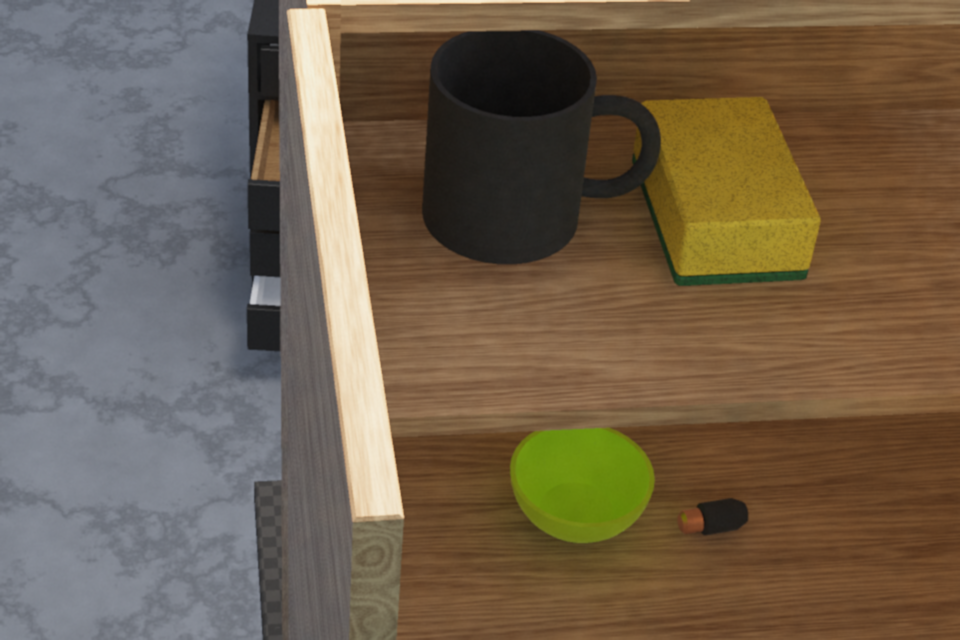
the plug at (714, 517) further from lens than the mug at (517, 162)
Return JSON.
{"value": true}
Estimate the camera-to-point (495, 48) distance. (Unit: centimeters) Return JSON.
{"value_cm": 94.1}
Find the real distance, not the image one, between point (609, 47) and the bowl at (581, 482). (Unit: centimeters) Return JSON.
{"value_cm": 27.4}
